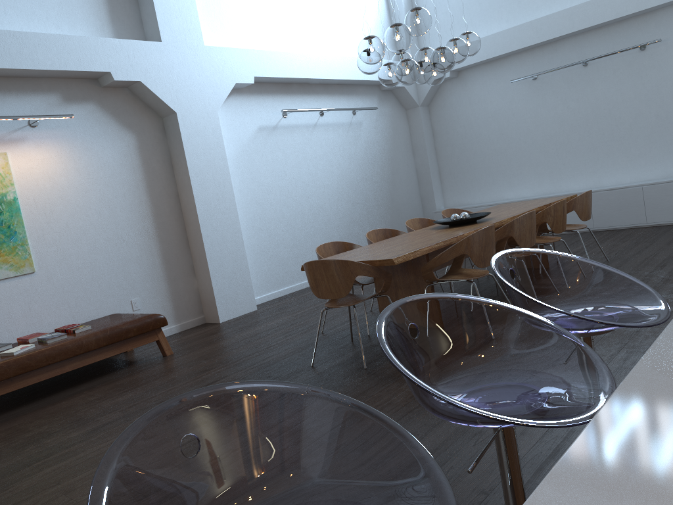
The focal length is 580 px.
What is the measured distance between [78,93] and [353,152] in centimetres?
452

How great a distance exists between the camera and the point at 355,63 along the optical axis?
9329 millimetres

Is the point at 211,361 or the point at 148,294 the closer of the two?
the point at 211,361

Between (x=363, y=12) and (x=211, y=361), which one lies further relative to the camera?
(x=363, y=12)

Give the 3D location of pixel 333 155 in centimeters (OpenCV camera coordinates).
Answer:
(-5, -154, 924)

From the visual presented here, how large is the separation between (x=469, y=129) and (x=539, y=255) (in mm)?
8822

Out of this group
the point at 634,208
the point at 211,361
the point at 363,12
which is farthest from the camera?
the point at 363,12

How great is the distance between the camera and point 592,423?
3.16 feet

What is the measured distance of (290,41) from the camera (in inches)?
342

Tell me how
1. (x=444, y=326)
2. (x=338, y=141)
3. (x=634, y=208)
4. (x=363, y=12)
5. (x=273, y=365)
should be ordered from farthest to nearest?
1. (x=363, y=12)
2. (x=338, y=141)
3. (x=634, y=208)
4. (x=273, y=365)
5. (x=444, y=326)

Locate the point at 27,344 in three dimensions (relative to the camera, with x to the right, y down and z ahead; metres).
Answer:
(-2.82, 0.84, 5.31)

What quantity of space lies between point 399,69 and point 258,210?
3324 mm

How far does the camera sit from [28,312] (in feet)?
18.8

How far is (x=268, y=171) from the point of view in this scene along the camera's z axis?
8195mm

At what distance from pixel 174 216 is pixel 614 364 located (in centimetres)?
519

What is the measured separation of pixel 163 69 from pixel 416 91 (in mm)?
5225

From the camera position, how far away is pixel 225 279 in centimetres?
716

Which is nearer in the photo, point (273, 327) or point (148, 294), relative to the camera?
point (273, 327)

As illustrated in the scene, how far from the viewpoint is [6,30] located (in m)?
5.48

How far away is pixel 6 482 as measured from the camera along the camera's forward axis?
3392 millimetres

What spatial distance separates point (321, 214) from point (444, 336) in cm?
751

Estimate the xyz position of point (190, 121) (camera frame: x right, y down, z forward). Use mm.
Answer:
(-1739, -1559, 6929)

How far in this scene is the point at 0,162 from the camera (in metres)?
5.64
